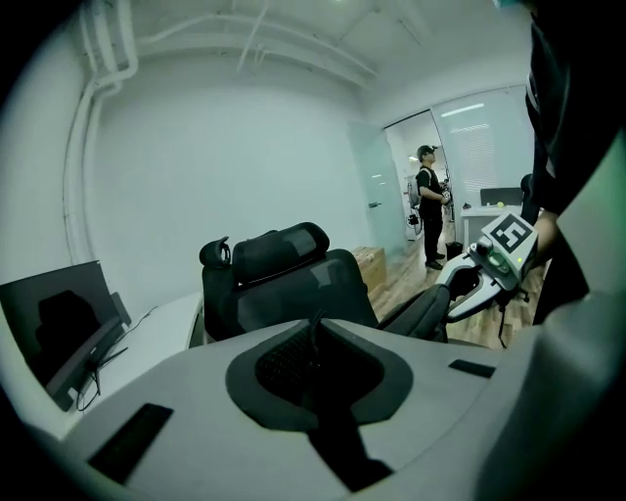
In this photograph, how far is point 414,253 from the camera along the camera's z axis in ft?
8.507

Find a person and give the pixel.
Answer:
(428,201)

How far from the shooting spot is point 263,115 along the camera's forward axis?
133.0 cm

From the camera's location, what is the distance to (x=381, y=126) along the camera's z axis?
222.8 centimetres

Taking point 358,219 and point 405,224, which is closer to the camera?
point 358,219

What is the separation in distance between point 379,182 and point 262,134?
1.966 m

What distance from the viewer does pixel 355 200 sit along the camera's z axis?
2.173m

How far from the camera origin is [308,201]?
1.727m

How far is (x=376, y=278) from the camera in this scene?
194.7 centimetres

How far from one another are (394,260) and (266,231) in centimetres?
229.4

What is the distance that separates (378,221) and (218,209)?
2.314 m

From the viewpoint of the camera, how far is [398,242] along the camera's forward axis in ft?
8.618

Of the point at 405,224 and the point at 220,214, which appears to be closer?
the point at 220,214

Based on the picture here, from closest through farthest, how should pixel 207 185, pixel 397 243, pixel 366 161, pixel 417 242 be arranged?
pixel 207 185
pixel 366 161
pixel 397 243
pixel 417 242

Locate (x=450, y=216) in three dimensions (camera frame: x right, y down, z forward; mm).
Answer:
(4171, -972, 3537)

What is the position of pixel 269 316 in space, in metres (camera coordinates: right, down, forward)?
(-0.141, 0.215, 0.430)

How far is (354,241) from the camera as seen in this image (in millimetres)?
2194

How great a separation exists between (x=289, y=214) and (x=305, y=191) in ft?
1.215
